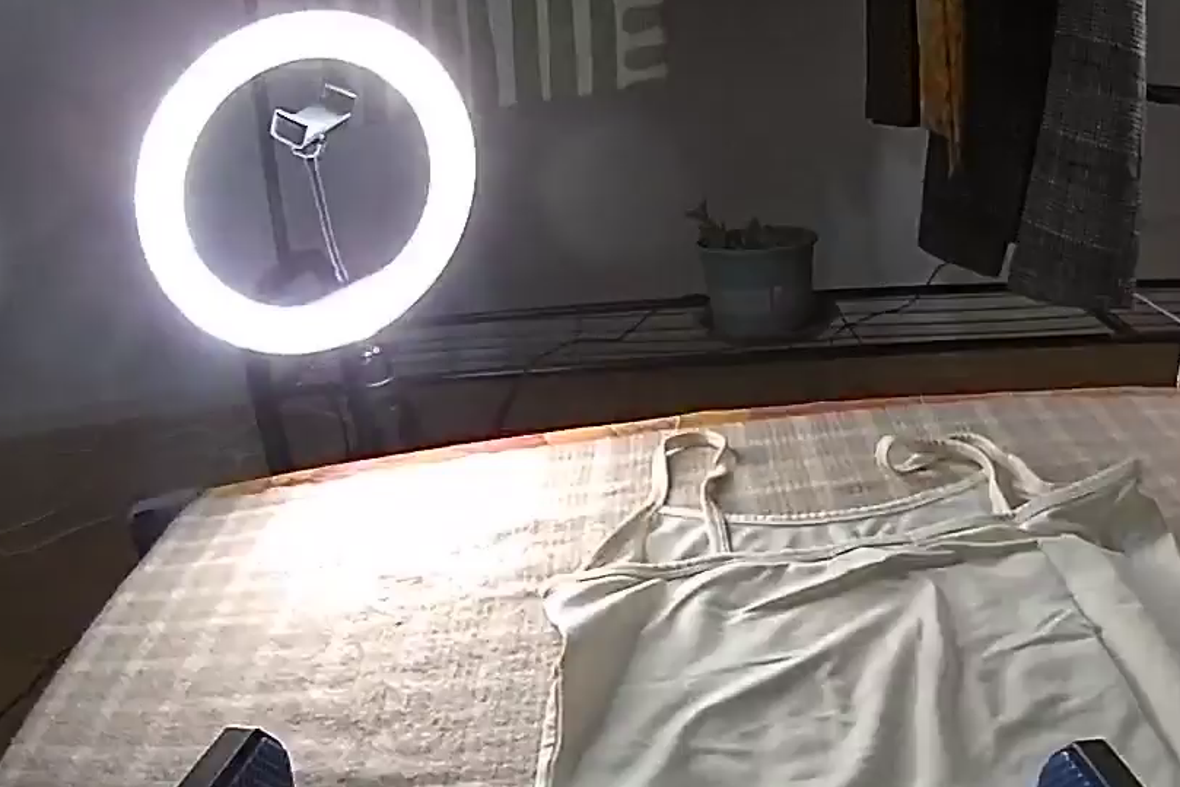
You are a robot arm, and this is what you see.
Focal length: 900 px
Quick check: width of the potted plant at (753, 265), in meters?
approximately 0.128 m
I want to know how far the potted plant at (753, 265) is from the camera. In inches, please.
approximately 40.7 in
